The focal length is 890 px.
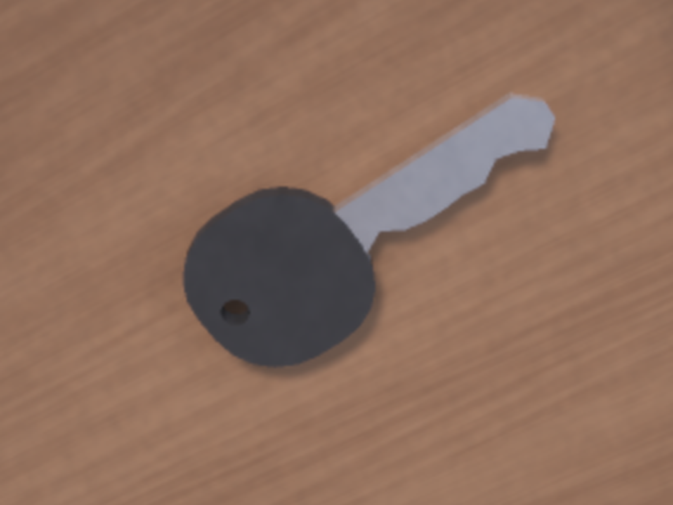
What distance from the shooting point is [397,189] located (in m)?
0.118

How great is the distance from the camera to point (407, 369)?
13.2cm

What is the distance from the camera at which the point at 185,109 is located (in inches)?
4.48

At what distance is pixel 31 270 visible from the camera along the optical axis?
0.402 ft

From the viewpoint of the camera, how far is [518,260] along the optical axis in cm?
12.6

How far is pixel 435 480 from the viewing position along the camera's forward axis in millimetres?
141

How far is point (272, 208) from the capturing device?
0.384 ft

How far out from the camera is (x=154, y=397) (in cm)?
13.2

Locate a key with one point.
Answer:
(327, 244)
